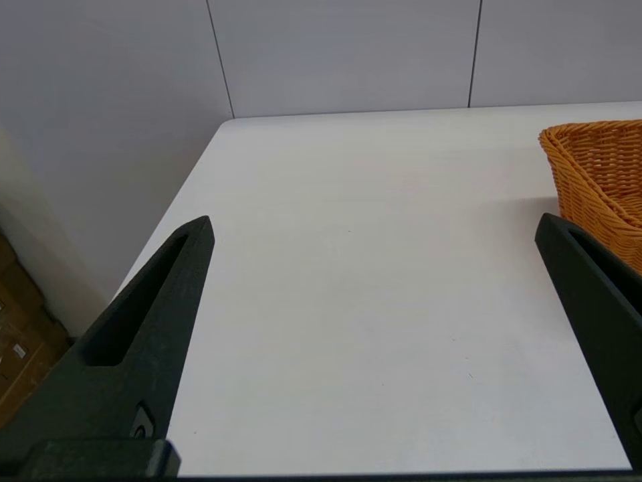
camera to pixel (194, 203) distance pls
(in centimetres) I'd say 53.3 cm.
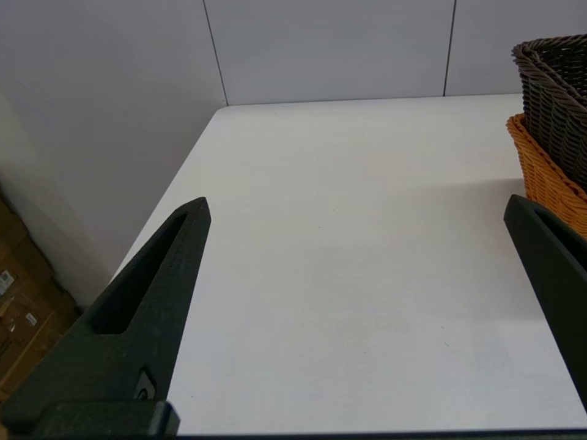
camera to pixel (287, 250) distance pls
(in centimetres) I'd say 42.4 cm.
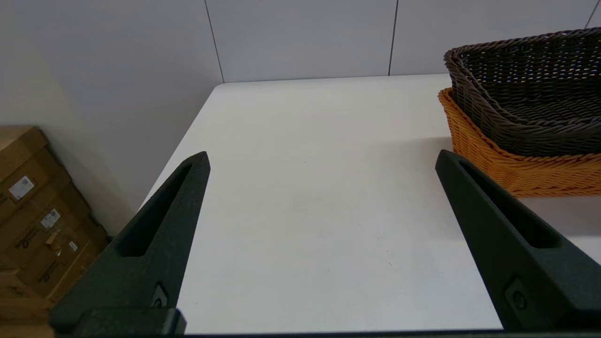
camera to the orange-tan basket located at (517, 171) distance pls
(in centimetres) I'd say 31.2 cm.
